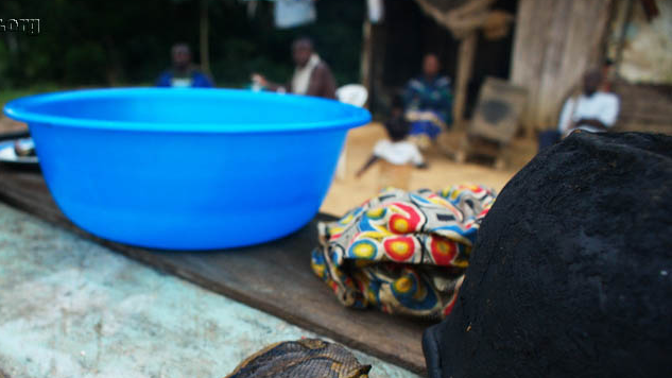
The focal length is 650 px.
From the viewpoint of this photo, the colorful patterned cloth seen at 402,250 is 0.54 meters away.
